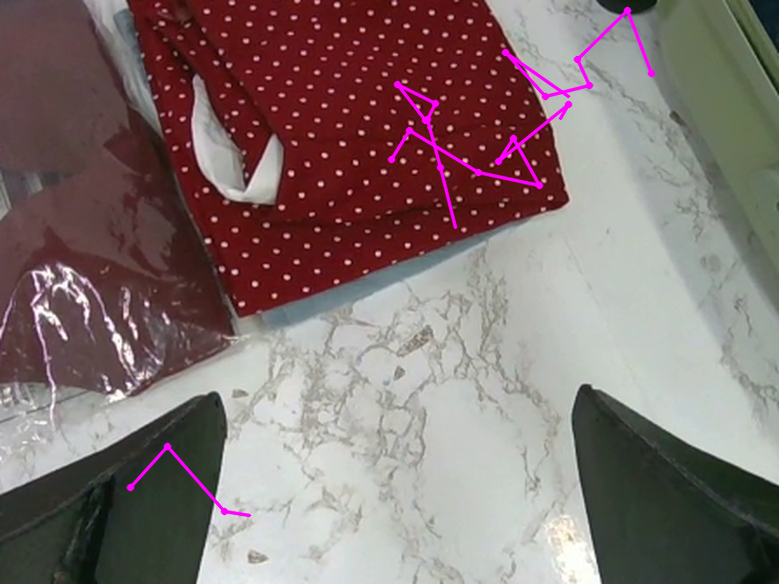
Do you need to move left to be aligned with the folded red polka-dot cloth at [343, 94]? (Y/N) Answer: Y
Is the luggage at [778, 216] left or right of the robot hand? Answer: right
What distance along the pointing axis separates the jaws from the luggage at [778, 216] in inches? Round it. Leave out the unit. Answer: 7
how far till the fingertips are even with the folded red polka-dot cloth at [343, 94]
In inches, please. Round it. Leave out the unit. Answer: 10
